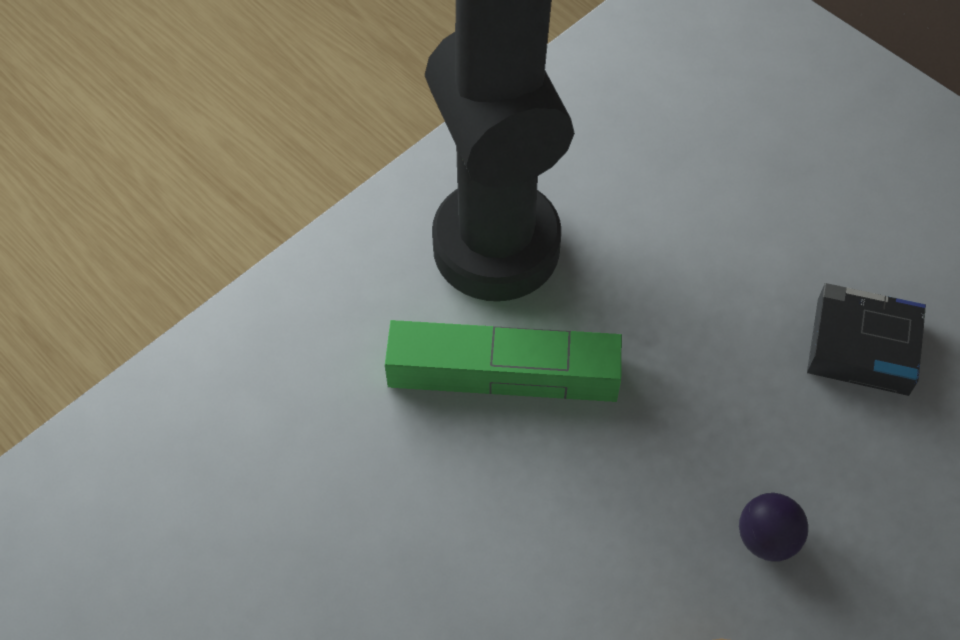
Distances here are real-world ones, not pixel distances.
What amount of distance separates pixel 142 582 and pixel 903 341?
621 mm

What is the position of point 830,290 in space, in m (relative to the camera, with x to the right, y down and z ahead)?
(0.288, -0.024, 1.030)

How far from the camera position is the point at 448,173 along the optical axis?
3.701 feet

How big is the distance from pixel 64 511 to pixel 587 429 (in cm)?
41.0

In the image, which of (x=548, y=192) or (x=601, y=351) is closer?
(x=601, y=351)

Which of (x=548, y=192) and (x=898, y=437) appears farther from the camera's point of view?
(x=548, y=192)

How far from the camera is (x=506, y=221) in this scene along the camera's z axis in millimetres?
995

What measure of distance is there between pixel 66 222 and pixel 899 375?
1.294m

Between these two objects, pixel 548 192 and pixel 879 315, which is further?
pixel 548 192

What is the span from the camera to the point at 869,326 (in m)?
1.012

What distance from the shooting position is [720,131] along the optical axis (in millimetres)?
1152

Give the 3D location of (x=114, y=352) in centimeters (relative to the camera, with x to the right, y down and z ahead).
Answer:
(-50.8, 4.5, 174.0)

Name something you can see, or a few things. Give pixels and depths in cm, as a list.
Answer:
- box (867, 339): 100.6 cm

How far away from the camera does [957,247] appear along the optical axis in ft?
3.558

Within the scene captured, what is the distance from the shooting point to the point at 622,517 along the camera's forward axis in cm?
95.8

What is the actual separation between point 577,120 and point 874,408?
375 millimetres

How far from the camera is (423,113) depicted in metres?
1.959

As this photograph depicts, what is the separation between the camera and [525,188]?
97.1cm
